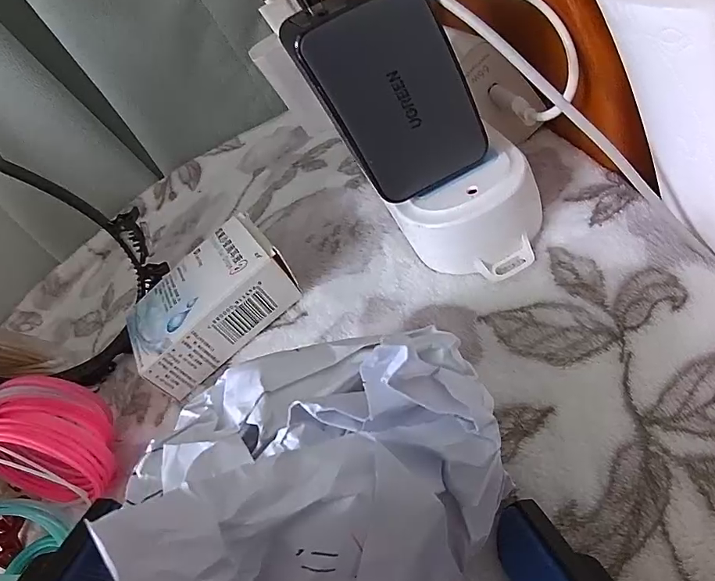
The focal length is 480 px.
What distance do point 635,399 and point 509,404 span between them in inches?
1.38

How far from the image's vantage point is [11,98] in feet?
0.772

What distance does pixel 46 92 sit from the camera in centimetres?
24.8

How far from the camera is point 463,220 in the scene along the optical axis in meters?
0.146

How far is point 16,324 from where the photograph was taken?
339 mm

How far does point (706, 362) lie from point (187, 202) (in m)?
0.292

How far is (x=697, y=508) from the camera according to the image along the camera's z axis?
0.082m

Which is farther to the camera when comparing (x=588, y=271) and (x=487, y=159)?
(x=487, y=159)

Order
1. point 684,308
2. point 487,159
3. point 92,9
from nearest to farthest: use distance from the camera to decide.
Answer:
point 684,308 → point 487,159 → point 92,9

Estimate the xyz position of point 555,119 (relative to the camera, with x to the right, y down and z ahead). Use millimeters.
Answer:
(82, -72, 177)

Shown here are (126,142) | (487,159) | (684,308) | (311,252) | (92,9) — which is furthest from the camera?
(126,142)

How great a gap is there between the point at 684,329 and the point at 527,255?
0.056 meters

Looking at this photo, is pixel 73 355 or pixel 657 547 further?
pixel 73 355

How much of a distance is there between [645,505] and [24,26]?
371 mm

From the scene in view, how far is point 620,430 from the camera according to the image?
4.08 inches

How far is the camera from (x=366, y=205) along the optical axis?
20.2 cm

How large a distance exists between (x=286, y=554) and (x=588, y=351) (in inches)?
3.68

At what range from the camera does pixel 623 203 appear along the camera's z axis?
146 millimetres

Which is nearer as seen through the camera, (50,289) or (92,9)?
(92,9)

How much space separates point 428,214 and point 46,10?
265 millimetres

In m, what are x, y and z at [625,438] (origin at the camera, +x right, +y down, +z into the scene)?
(0.068, 0.034, 0.102)

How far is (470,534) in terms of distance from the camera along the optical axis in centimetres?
8.7

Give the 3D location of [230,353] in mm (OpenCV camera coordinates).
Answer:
(-50, 25, 186)
